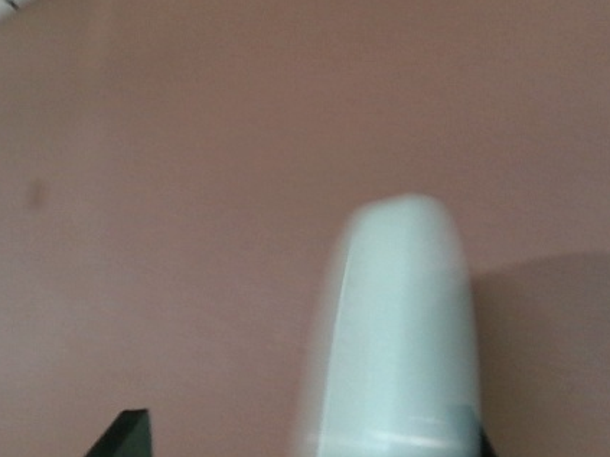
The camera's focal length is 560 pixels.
Question: What lateral offset do the fingertips have to make up to be aligned with the pale green plate @ 394,351? No need to be exact.
Answer: Right by 4cm.

Question: How far forward until the jaws are level with the pale green plate @ 394,351? No need to be exact.
Answer: 9cm.

